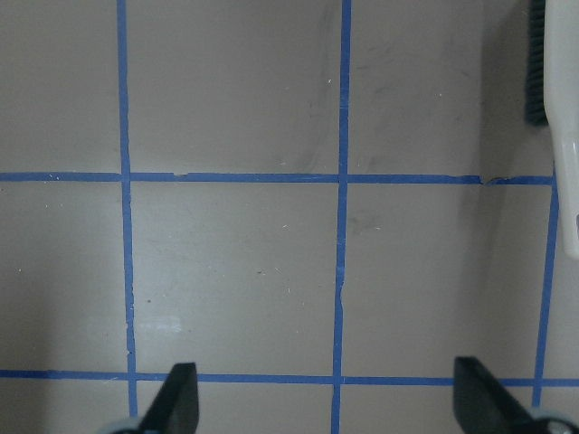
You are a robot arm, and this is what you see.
Please report the distance between the fingertips and the beige brush at pixel x=561, y=117. (in millimeters) A rough figure will do. Tell me briefly.
385 millimetres away.
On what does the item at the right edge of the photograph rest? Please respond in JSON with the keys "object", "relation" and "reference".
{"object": "white brush with dark bristles", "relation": "on", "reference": "grey surface with blue grid lines"}
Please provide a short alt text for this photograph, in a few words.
White-handled brush on a blue-lined grey surface
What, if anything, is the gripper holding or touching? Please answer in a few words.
Nothing visible
